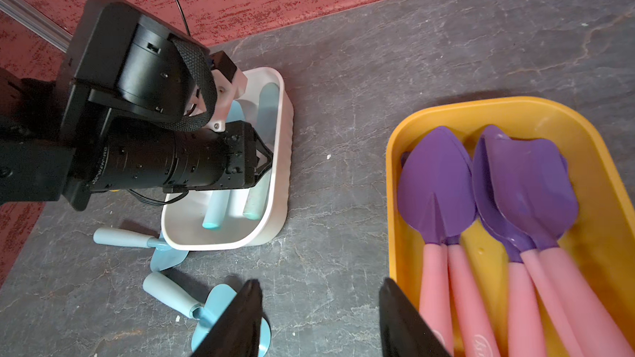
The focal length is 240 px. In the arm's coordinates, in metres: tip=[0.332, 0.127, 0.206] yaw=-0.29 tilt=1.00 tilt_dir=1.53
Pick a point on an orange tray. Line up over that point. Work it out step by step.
Orange tray: pixel (537, 104)
Spot straight below the gripper: (383, 296)
Error right in the image ≈ 0.160 m
Error up in the image ≈ 0.143 m
Image right, in the arm's axes = (cos(yaw), sin(yaw)) = (cos(-0.29), sin(-0.29)) = (0.958, -0.286)
Image up, in the arm's axes = (-sin(yaw), cos(yaw)) = (0.286, 0.958)
Move = error right × image right + error up × image up = 0.160 × (0.958, -0.286) + 0.143 × (0.286, 0.958) = (0.194, 0.091) m
Target = tip + move = (0.332, 0.127) + (0.194, 0.091) = (0.526, 0.218) m
Length of the move = √(0.194² + 0.091²) = 0.214 m
Already lined up (within 0.02 m)? 0.214 ≥ 0.02, so no
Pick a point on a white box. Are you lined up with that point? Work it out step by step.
White box: pixel (280, 184)
Spot straight below the gripper: (383, 296)
Error right in the image ≈ -0.106 m
Error up in the image ≈ 0.113 m
Image right, in the arm's axes = (cos(yaw), sin(yaw)) = (cos(-0.29), sin(-0.29)) = (0.958, -0.286)
Image up, in the arm's axes = (-sin(yaw), cos(yaw)) = (0.286, 0.958)
Move = error right × image right + error up × image up = -0.106 × (0.958, -0.286) + 0.113 × (0.286, 0.958) = (-0.069, 0.139) m
Target = tip + move = (0.332, 0.127) + (-0.069, 0.139) = (0.263, 0.266) m
Length of the move = √((-0.069)² + 0.139²) = 0.155 m
Lined up (within 0.02 m)? 0.155 ≥ 0.02, so no
